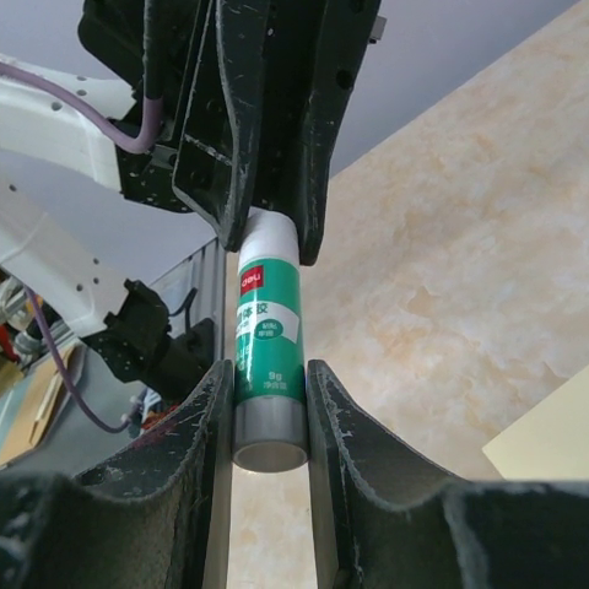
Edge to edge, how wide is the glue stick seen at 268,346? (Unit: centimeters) approximately 2 cm
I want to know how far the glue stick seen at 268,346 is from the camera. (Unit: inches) approximately 5 in
